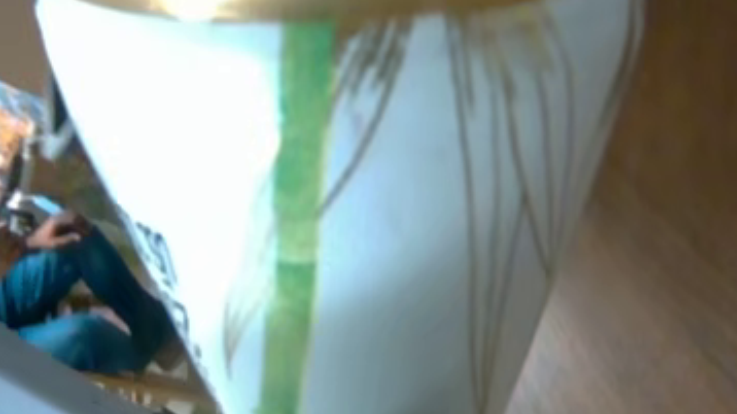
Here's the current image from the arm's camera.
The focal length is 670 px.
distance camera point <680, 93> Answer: Depth: 0.413 m.
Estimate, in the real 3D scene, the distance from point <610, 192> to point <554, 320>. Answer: Just about 0.090 m.
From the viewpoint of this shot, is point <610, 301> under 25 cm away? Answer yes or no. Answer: no
